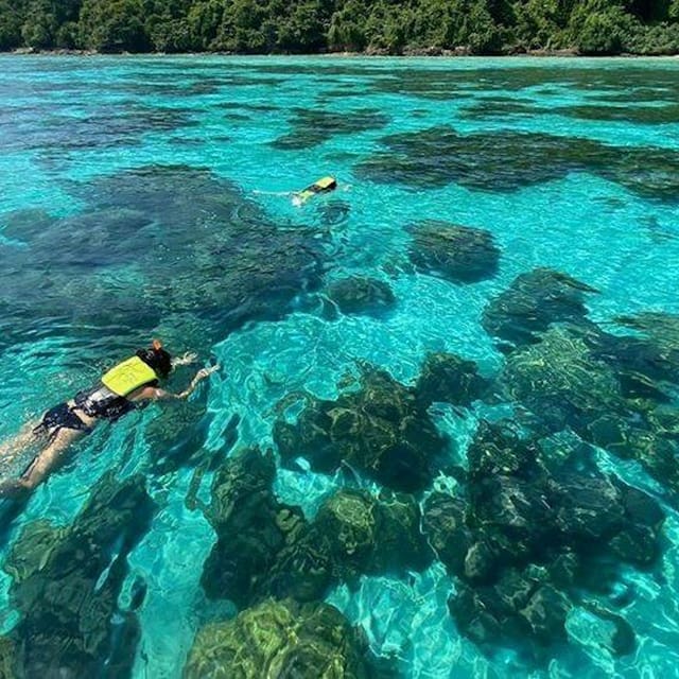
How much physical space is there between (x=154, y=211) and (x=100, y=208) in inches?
63.8

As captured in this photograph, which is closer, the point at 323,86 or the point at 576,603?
the point at 576,603

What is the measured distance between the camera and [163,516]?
5.70 metres

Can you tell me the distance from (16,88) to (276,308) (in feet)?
140

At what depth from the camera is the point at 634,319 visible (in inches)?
359

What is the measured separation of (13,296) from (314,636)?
8470mm

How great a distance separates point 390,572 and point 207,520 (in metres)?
1.94

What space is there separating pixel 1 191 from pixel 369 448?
15.2 metres

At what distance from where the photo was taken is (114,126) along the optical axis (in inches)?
986

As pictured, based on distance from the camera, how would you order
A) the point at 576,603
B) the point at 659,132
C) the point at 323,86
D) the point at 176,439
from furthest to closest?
the point at 323,86
the point at 659,132
the point at 176,439
the point at 576,603

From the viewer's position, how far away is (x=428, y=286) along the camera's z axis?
10.5 m

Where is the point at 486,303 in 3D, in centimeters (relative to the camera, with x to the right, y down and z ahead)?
(263, -64, 980)

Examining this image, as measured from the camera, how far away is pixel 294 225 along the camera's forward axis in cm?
1337

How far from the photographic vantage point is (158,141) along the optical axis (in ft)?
72.9

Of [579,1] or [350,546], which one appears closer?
[350,546]

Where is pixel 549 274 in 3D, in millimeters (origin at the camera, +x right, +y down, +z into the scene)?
(4097, -1276, 10711)

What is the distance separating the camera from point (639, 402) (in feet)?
23.3

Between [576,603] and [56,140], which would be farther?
[56,140]

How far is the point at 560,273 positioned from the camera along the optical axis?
35.4 feet

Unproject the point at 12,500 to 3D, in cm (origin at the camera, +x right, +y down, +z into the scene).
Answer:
(-345, 169, 577)

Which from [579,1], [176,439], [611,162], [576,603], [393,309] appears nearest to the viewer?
[576,603]

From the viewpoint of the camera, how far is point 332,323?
9.30 metres

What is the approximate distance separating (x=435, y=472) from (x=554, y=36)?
77855 millimetres
